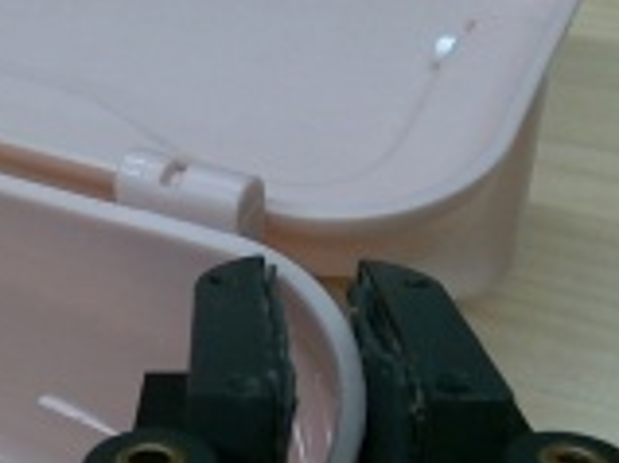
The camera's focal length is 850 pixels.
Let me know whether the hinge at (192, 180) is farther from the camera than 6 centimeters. yes
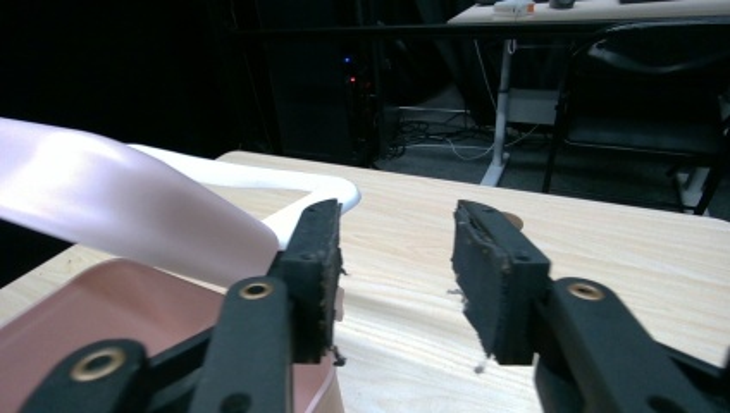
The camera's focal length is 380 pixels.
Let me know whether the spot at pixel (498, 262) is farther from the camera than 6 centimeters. yes
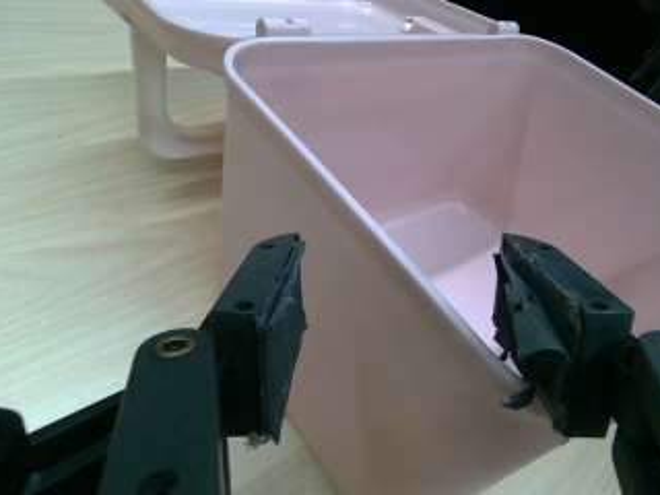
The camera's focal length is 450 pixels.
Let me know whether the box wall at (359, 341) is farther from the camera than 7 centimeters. yes
